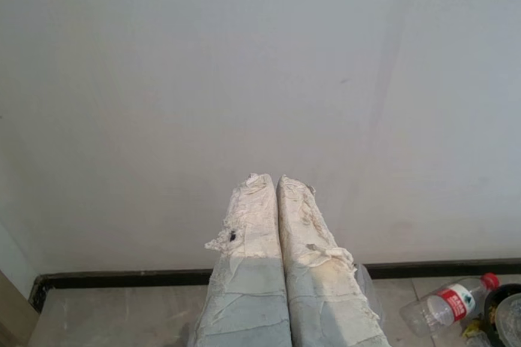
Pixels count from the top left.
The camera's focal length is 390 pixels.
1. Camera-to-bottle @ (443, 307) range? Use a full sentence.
The bottle @ (443, 307) lies at roughly 753mm from the camera.
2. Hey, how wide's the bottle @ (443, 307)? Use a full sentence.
To grasp the bottle @ (443, 307), the gripper must open about 65mm.
